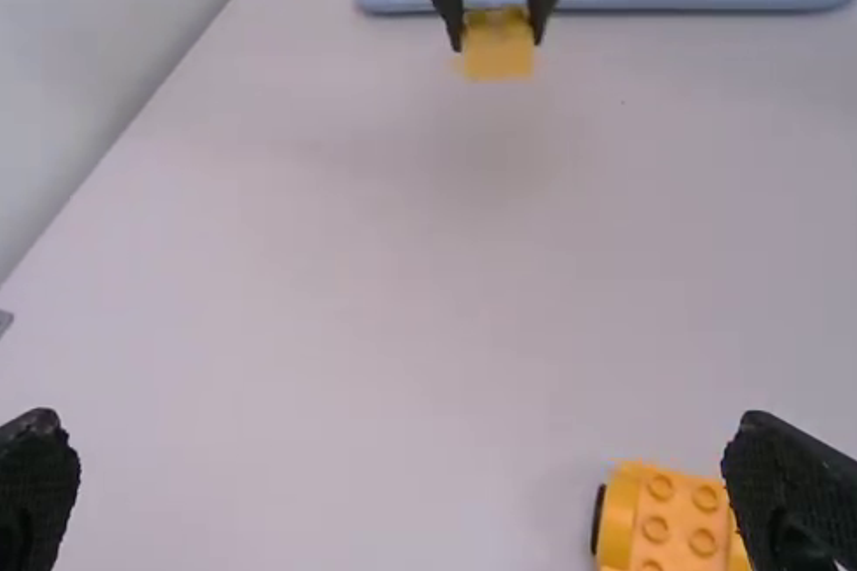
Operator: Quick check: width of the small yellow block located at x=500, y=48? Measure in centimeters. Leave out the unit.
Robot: 3.1
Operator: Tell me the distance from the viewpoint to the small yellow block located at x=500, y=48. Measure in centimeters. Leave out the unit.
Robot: 30.5
